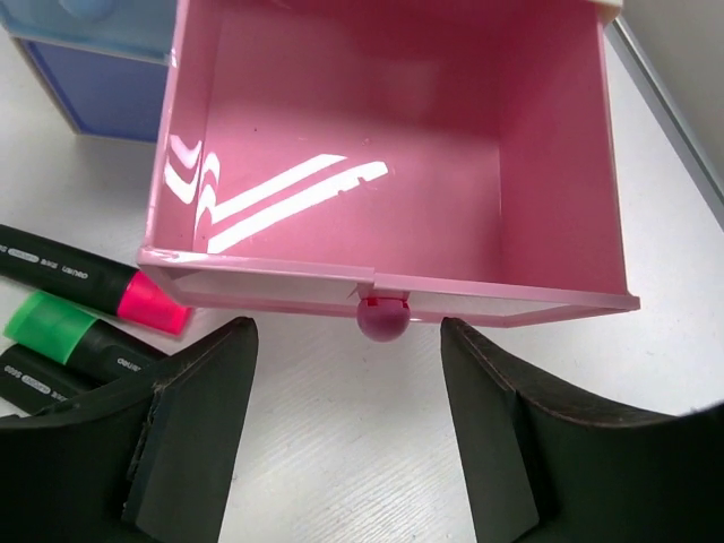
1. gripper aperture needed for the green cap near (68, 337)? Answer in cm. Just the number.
3
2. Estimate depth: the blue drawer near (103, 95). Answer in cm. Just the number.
21
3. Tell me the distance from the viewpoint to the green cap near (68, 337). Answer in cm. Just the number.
22
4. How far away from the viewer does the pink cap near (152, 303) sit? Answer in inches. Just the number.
9
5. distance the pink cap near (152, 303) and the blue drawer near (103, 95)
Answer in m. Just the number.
0.10
